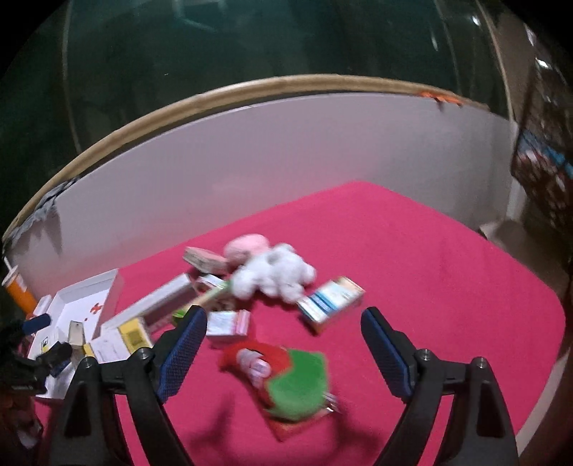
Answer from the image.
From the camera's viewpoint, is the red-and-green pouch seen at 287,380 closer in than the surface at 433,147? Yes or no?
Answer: yes
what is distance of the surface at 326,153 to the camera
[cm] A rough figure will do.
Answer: 50
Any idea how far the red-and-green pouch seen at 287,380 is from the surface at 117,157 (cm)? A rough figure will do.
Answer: 50
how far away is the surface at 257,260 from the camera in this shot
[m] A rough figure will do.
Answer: 0.29
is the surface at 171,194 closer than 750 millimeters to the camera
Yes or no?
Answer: yes
